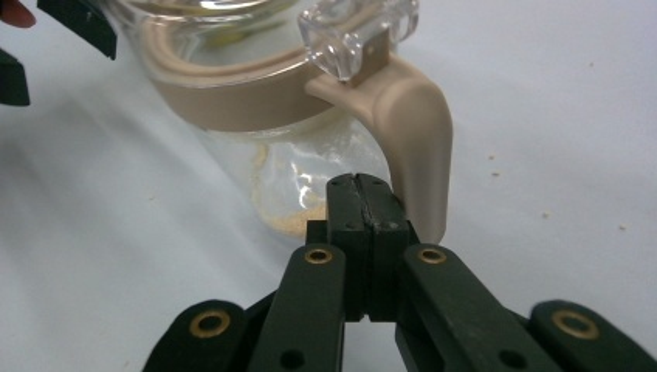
depth from camera for the point at [285, 261]
Tell me briefly.

Roughly 15.4 centimetres from the viewpoint.

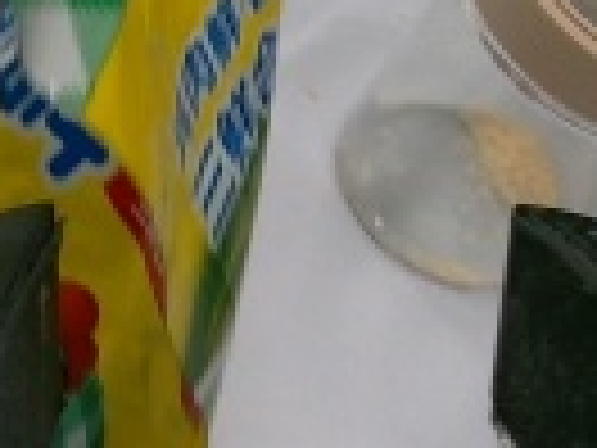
depth from camera for the point at [440, 97]
Tell me briefly.

Roughly 27.5 centimetres from the viewpoint.

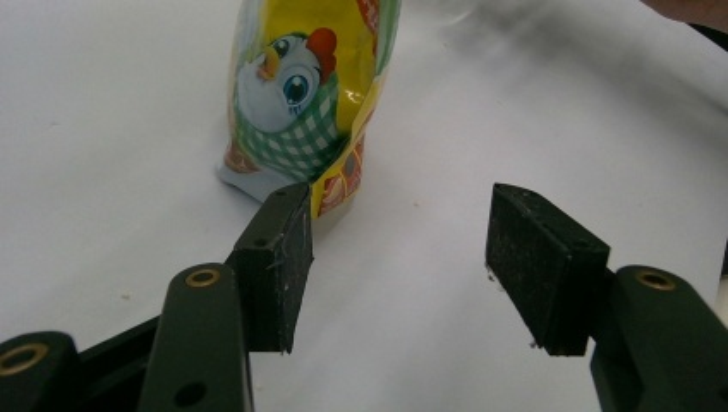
depth from camera for the point at [200, 66]
Tell me briefly.

Roughly 21.6 centimetres from the viewpoint.

